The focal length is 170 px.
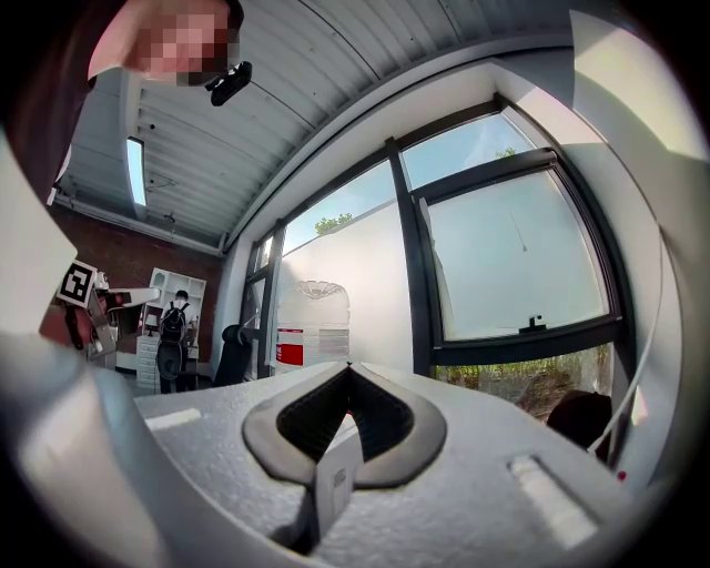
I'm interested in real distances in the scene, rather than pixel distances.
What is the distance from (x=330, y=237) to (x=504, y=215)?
47.58 inches

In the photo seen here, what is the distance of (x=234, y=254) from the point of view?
8.010ft

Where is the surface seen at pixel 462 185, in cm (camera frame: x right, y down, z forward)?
(55.8, -47.9, 70.0)

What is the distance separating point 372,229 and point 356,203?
0.333 m

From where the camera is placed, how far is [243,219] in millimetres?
2171

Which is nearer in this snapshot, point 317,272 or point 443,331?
point 443,331

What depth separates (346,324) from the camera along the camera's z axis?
0.525m

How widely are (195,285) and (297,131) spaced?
121.07 inches

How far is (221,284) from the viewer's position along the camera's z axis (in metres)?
2.749

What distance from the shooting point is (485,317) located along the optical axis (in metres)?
0.577

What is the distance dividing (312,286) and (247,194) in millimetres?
2329

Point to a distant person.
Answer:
(173,327)

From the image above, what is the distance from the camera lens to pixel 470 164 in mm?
744

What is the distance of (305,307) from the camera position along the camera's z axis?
45.6 centimetres

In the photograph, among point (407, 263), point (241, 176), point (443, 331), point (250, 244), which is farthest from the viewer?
point (250, 244)

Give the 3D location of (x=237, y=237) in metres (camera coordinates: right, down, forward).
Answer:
(-2.016, -0.738, 2.578)

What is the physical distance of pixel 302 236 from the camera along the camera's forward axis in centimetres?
174.1

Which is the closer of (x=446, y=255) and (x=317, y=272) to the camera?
(x=446, y=255)
